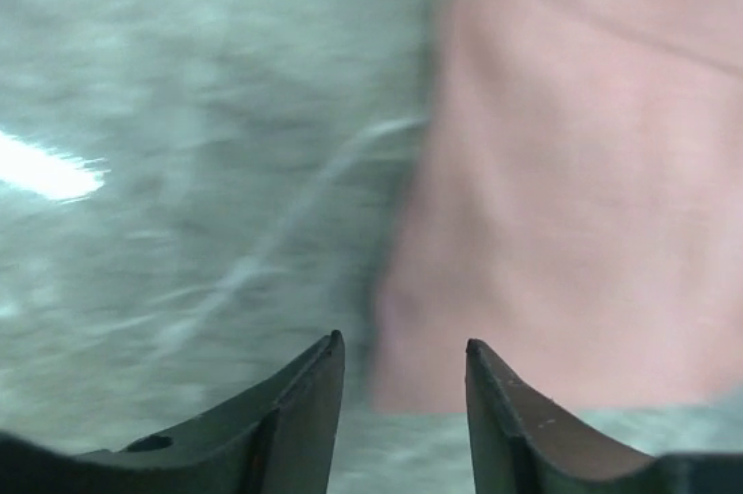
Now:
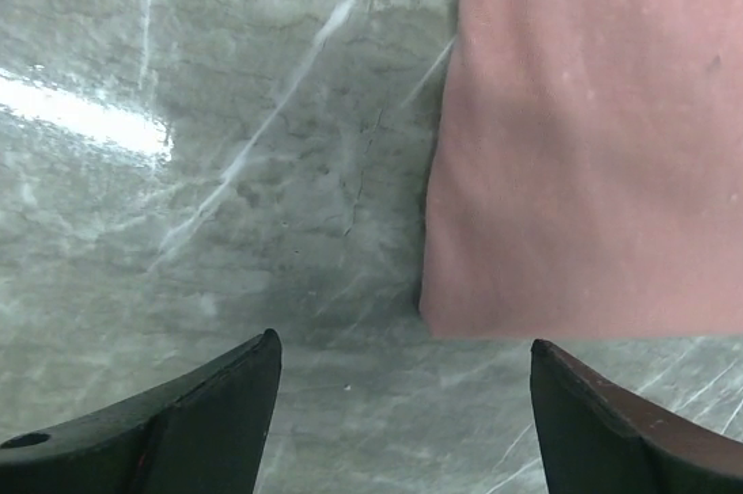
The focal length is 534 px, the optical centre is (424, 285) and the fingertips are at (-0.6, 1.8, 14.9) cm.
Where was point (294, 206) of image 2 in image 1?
[281, 310]
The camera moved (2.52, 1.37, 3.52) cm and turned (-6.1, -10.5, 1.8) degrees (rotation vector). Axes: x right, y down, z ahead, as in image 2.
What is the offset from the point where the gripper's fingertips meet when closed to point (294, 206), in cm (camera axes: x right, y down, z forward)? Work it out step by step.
Match in image 1: (281, 310)
Lens distortion: small
With the camera's turn undone = (281, 310) rotated by (6.1, 10.5, -1.8) degrees = (382, 256)
Parallax in x = 382 - 294 = 88 px
Pixels from centre = 382 - 424 = -42 px
Depth = (focal length * move right - pixels from centre * move ahead) / parallax = (534 * 2.52 - (-42) * 3.52) / 88 = (1345.68 - (-147.84)) / 88 = 1493.52 / 88 = 17.0 cm
Right of the camera = (x - centre x) * depth / focal length = (294 - 424) * 17.0 / 534 = -4.1 cm
Down from the camera = (y - centre y) * depth / focal length = (206 - 285) * 17.0 / 534 = -2.5 cm
From the fingertips = (right, down, depth) - fingertips = (-4.1, -2.5, 17.0) - (-0.6, 1.8, 14.9) = (-3.5, -4.3, 2.1) cm
Between the fingers? no
